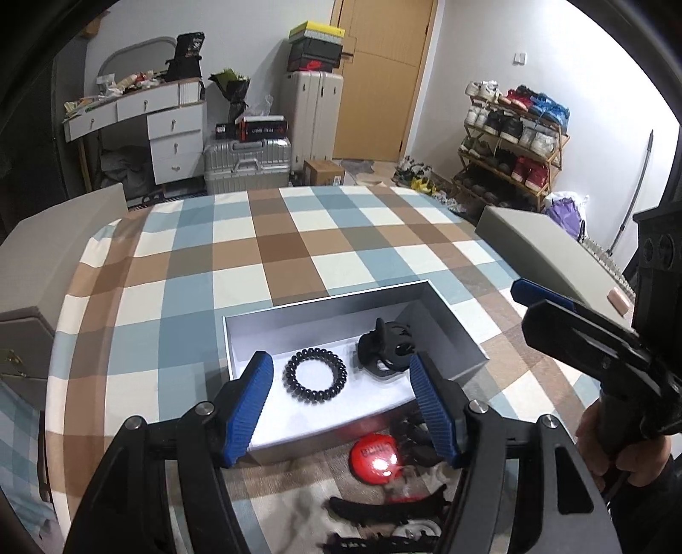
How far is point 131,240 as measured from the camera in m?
0.30

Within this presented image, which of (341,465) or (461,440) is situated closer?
(461,440)

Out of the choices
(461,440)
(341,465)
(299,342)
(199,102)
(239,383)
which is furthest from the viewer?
(199,102)

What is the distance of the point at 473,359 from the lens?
7.46 inches

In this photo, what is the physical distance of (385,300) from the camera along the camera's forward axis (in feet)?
0.76

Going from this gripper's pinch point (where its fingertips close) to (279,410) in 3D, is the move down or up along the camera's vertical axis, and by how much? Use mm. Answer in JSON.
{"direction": "down", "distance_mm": 60}

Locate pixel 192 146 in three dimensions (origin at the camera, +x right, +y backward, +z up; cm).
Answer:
(-87.0, -117.4, 84.4)

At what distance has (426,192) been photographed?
1.53m

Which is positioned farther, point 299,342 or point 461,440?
point 299,342

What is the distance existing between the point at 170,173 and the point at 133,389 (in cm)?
157.2

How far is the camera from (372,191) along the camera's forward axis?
53.6cm

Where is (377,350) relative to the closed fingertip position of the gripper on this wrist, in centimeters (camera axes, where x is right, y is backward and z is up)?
(3.0, -8.4, -1.5)

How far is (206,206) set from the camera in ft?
1.33

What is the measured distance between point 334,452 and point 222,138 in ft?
4.92

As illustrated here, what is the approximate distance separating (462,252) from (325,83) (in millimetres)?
1392

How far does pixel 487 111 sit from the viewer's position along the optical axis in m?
1.09

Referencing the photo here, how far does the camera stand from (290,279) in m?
0.30

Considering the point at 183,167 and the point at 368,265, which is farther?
the point at 183,167

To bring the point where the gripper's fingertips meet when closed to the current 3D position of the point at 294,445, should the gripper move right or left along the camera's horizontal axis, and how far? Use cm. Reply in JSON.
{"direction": "left", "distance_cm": 2.7}

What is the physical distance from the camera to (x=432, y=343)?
234 mm

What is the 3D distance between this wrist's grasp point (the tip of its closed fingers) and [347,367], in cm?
10.3

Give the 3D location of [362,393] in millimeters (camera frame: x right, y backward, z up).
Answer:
(17, -211, -86)

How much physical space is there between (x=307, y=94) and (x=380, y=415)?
1599 mm

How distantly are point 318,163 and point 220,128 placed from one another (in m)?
0.62

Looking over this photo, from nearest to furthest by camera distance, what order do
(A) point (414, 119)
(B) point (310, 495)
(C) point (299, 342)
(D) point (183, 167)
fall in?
(B) point (310, 495), (C) point (299, 342), (D) point (183, 167), (A) point (414, 119)

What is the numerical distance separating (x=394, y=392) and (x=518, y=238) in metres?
0.41

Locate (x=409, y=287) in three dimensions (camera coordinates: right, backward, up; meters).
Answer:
(0.061, -0.230, 0.004)
